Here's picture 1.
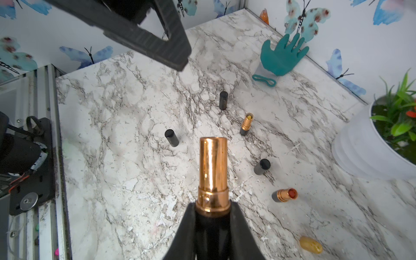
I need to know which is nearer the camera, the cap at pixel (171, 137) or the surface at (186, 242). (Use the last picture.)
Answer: It's the surface at (186, 242).
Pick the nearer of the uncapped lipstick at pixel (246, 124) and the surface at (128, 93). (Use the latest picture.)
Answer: The uncapped lipstick at pixel (246, 124) is in front.
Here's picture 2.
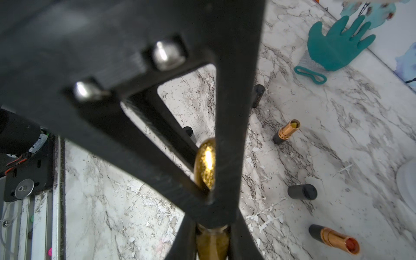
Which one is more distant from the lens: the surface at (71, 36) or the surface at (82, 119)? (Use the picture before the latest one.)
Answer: The surface at (71, 36) is farther.
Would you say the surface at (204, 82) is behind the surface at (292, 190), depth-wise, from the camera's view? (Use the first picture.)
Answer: Yep
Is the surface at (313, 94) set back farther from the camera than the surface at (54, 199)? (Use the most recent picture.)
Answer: Yep
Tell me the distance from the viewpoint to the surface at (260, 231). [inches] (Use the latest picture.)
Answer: Depth: 9 inches.
